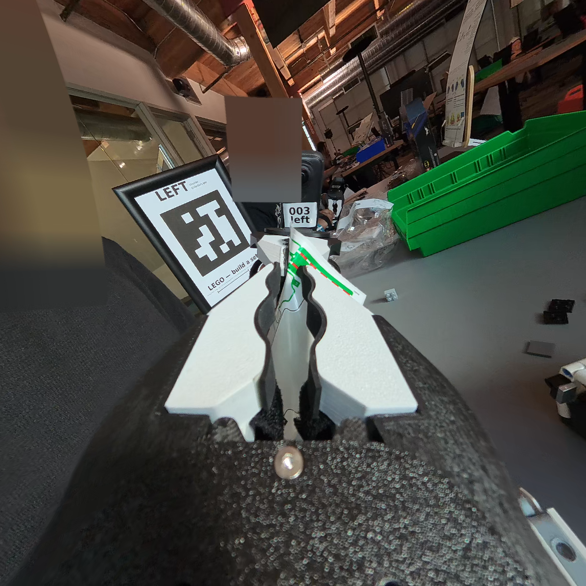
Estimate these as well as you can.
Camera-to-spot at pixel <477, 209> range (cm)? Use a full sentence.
The spot at pixel <477, 209> appears at a camera distance of 40.1 centimetres.

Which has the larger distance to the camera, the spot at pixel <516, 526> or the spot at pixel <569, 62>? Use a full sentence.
Of the pair the spot at pixel <516, 526> and the spot at pixel <569, 62>, the one farther out is the spot at pixel <569, 62>.

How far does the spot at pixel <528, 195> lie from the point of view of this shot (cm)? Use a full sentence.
Seen from the camera, the spot at pixel <528, 195> lies at a depth of 38.1 centimetres.

